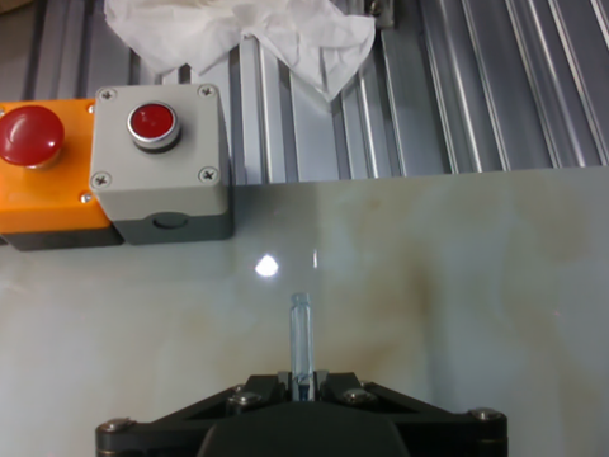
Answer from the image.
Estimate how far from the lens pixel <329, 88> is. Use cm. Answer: That's 45.7 cm.
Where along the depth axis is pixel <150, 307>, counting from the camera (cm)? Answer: 38.4 cm.
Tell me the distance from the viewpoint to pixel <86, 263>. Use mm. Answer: 395 mm or so.
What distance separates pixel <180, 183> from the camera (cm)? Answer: The depth is 32.9 cm.
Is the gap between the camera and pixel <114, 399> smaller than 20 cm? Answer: No
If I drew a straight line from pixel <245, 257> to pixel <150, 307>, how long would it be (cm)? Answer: Close to 7.1 cm.
